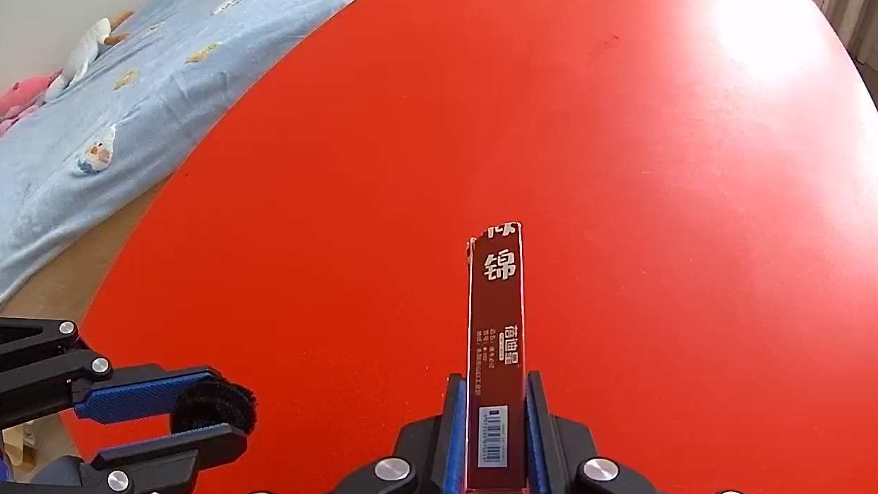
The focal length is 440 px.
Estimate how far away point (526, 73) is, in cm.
27.5
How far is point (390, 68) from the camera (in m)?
0.299
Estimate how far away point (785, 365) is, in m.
0.157
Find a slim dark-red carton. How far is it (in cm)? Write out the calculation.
Pixel: (497, 360)
Endpoints: (467, 385), (525, 384)
Span in pixels = sqrt((525 - 467)^2 + (385 - 384)^2) = 58 px
True span ≈ 1.6 cm
Distance = focal length * true span / span in pixels = 440 * 1.6 / 58 = 12.1 cm
